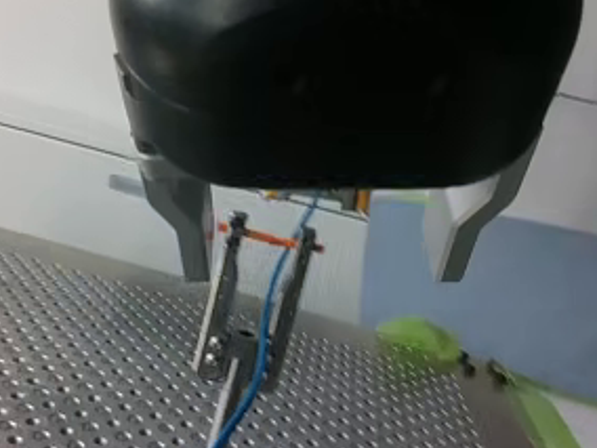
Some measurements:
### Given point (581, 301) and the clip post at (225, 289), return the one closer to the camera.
the clip post at (225, 289)

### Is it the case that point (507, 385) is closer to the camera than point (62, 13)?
yes

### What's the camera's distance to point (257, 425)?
40.9 cm

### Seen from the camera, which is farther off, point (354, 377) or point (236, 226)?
point (354, 377)

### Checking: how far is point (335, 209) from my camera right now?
108.3 cm

